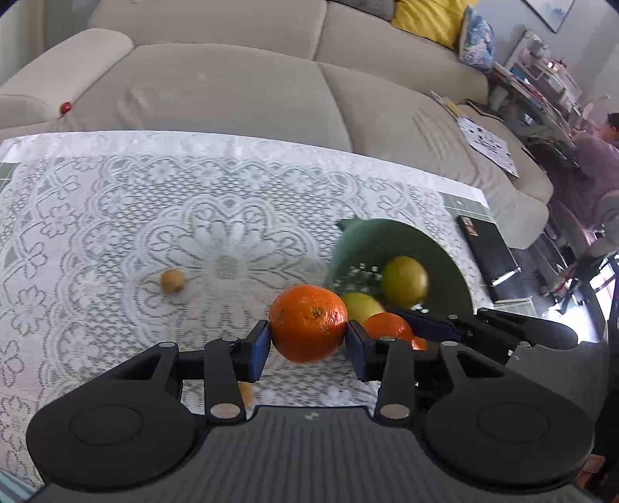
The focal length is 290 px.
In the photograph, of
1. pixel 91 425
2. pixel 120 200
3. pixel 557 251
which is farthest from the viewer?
pixel 557 251

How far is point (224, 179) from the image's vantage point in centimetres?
42.6

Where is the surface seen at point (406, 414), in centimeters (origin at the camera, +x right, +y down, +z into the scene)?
(2.3, 3.8, 6.0)

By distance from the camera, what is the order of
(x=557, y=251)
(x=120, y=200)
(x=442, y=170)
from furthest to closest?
(x=557, y=251)
(x=442, y=170)
(x=120, y=200)

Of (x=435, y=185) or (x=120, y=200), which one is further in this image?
(x=435, y=185)

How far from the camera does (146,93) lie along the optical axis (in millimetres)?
504

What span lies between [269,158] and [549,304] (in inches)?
69.08

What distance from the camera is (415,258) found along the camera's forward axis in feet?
1.240

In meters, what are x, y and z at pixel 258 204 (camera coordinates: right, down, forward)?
(-0.077, -0.080, 0.417)

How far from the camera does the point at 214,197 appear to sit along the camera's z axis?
1.309 feet

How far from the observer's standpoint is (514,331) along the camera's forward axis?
0.153 meters

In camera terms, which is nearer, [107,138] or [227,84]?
[107,138]

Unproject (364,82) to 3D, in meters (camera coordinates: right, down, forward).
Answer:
(0.190, -0.628, 0.881)

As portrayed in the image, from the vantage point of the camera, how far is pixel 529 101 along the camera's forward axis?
3.124ft

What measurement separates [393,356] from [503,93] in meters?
1.810

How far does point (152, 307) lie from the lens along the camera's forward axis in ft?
0.935

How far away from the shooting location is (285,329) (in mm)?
139

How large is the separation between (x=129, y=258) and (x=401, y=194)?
487 mm

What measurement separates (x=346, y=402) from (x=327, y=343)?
0.196m

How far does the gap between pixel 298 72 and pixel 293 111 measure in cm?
29.4

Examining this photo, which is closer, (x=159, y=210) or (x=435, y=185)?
(x=159, y=210)

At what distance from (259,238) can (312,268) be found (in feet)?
0.264

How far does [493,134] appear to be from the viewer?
1.013 meters
